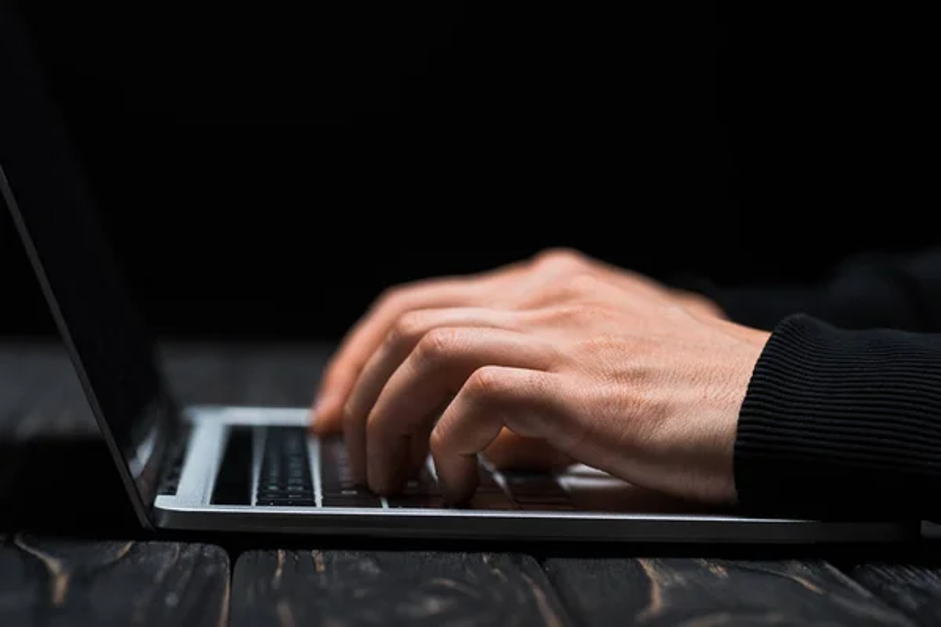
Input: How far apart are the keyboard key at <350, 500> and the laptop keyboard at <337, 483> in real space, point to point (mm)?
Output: Approximately 28 millimeters
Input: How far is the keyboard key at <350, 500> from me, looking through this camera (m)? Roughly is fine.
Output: Approximately 0.54 meters
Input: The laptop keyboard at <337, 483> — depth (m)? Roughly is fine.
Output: Approximately 0.56 meters
